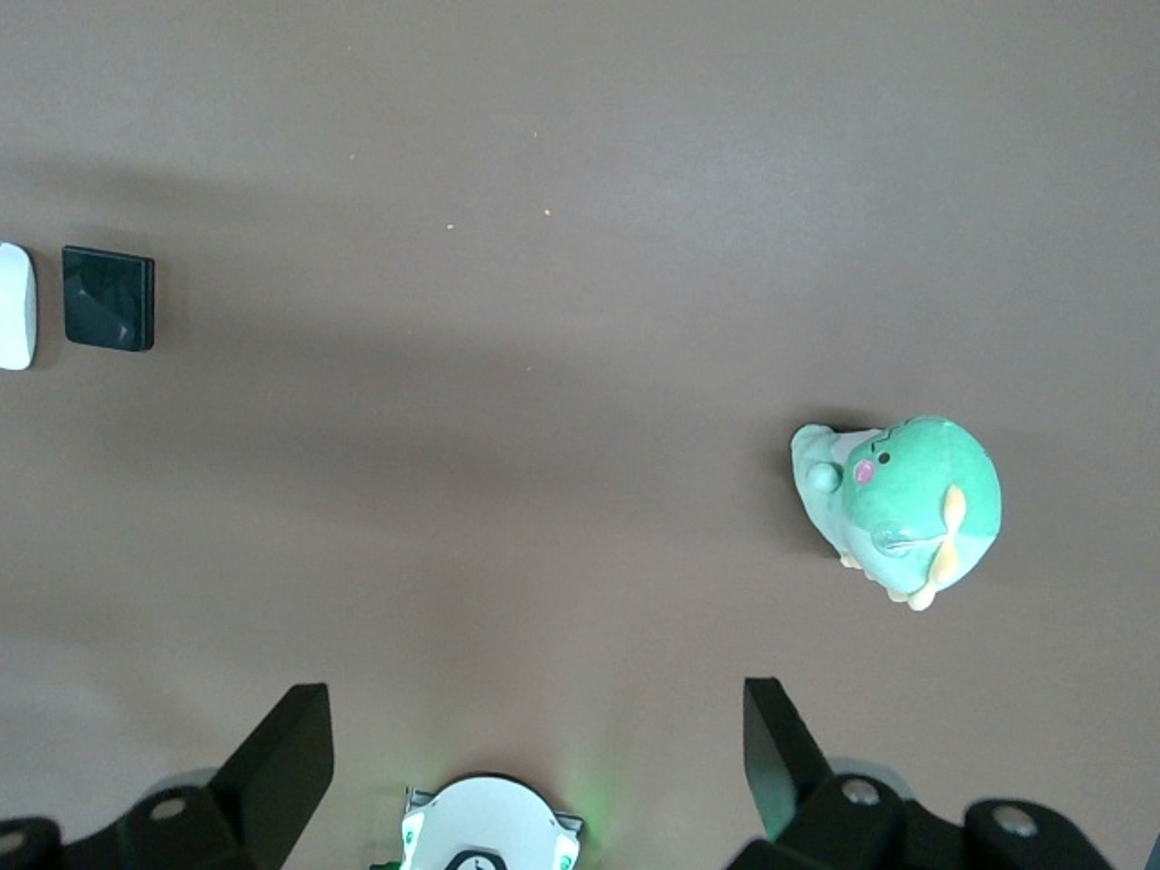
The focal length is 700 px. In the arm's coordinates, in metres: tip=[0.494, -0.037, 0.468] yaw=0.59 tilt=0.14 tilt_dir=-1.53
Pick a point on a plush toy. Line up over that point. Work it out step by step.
Plush toy: at (903, 499)
Spot straight below the gripper: (605, 382)
Error right in the picture ≈ 0.201 m
Error up in the picture ≈ -0.050 m
Picture right, in the arm's axes = (cos(yaw), sin(yaw)) = (cos(0.59), sin(0.59)) = (0.831, 0.556)
Picture up, in the arm's axes = (-sin(yaw), cos(yaw)) = (-0.556, 0.831)
Move = error right × picture right + error up × picture up = 0.201 × (0.831, 0.556) + (-0.050) × (-0.556, 0.831) = (0.195, 0.070) m
Goal = tip + move = (0.494, -0.037) + (0.195, 0.070) = (0.689, 0.033) m
Length of the move = √(0.195² + 0.070²) = 0.207 m
Lined up already (within 0.02 m)? 0.207 ≥ 0.02, so no
